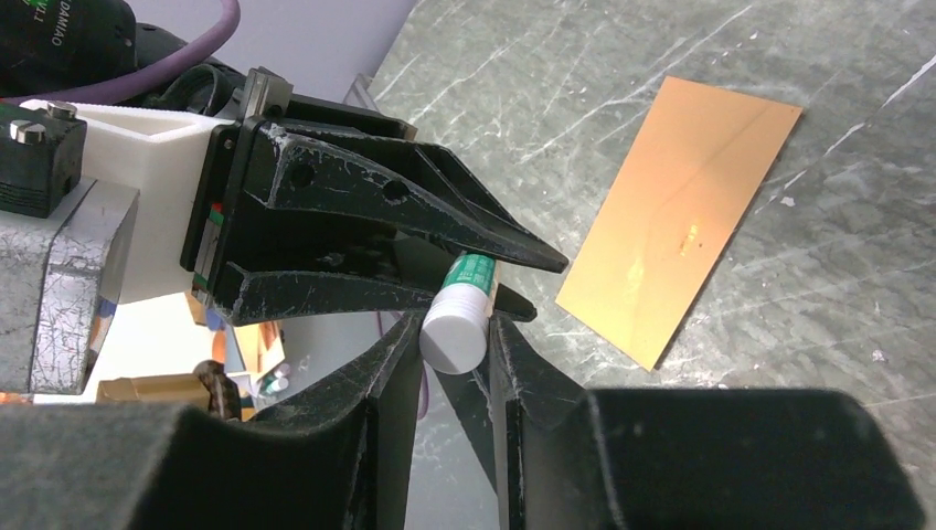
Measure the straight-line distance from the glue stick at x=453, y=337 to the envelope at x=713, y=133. Roughly 326 mm in a straight line.
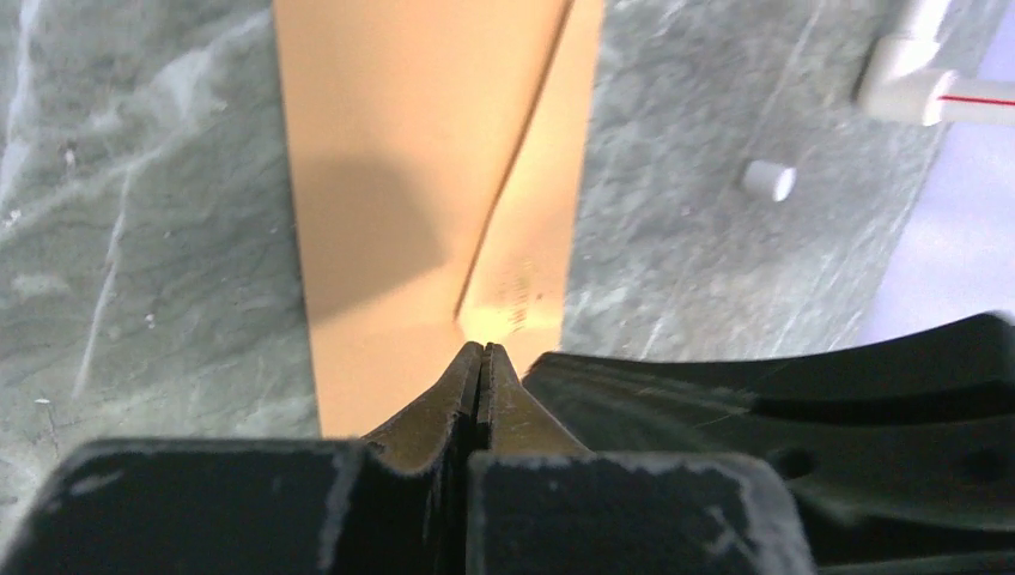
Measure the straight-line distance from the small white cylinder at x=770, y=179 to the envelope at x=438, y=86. Roughly 218 mm in a straight line.
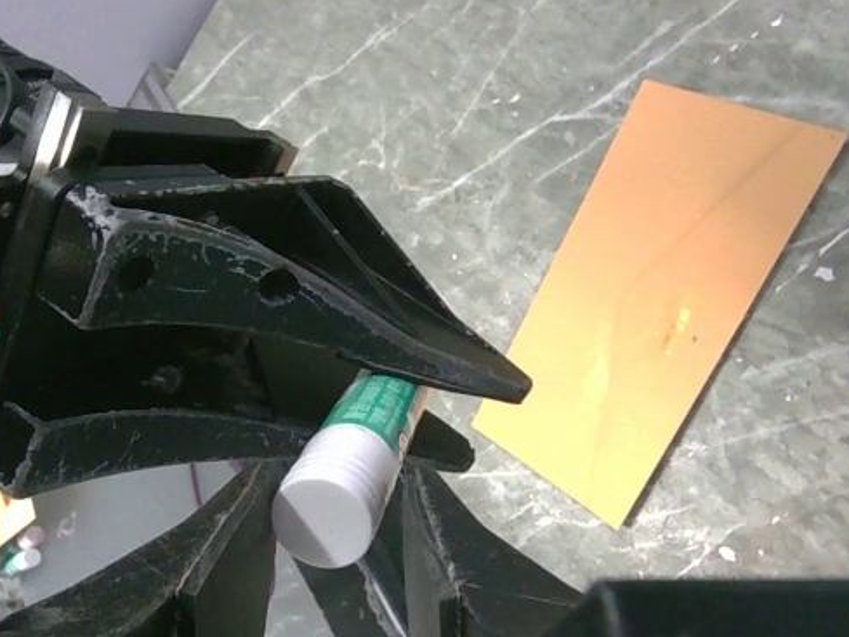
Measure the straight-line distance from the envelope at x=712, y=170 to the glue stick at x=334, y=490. Roughly 330 mm in a straight line.
